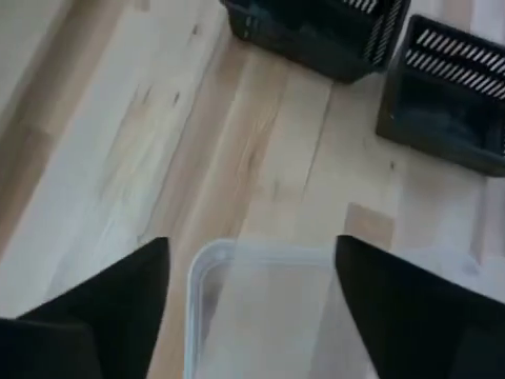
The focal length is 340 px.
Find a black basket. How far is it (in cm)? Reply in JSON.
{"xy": [468, 99], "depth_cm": 35.6}
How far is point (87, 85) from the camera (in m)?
0.313
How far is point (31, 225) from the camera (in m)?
0.278
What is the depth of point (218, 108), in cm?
32.2
